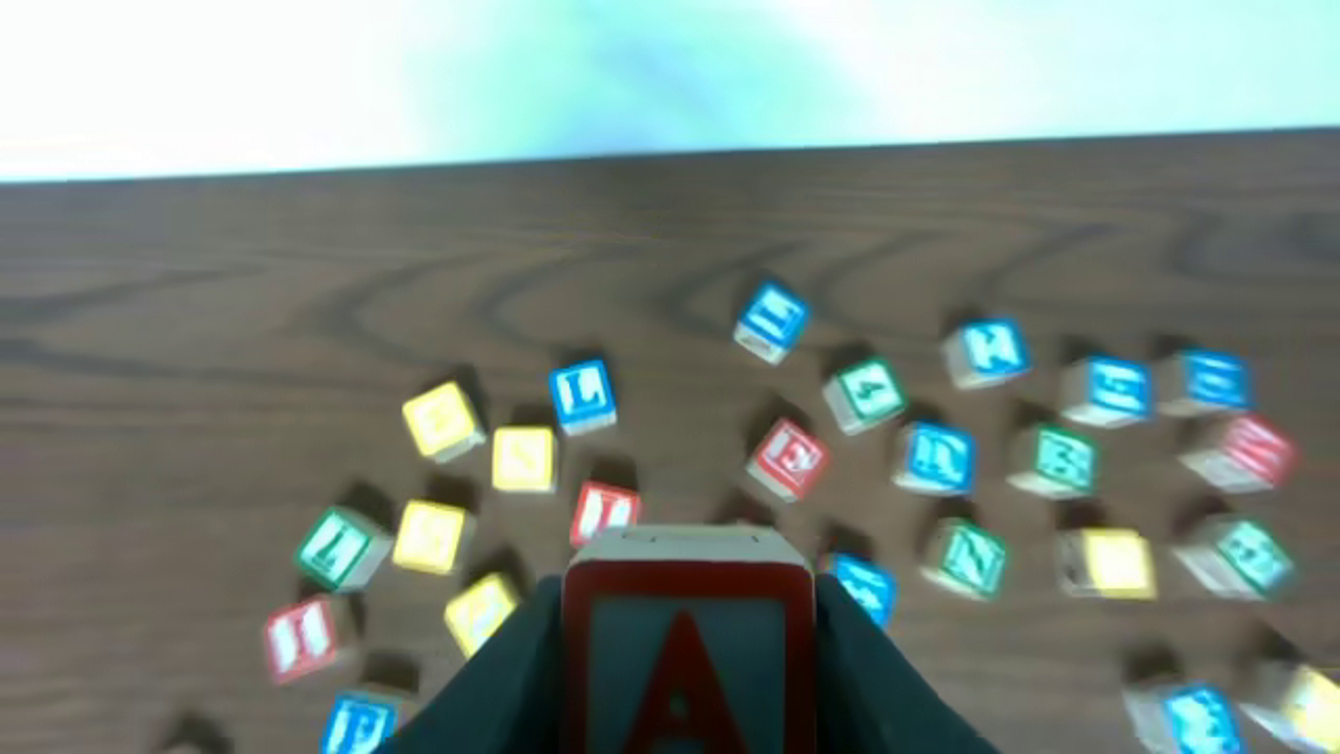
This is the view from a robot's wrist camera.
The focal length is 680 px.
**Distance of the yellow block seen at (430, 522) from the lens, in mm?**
Depth: 344 millimetres.

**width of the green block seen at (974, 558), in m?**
Around 0.032 metres across.

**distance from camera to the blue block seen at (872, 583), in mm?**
344 millimetres.

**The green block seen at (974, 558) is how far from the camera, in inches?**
Depth: 13.8 inches.

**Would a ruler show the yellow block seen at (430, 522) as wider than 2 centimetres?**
Yes

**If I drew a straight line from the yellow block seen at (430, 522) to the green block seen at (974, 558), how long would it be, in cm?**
It comes to 28.0 centimetres.

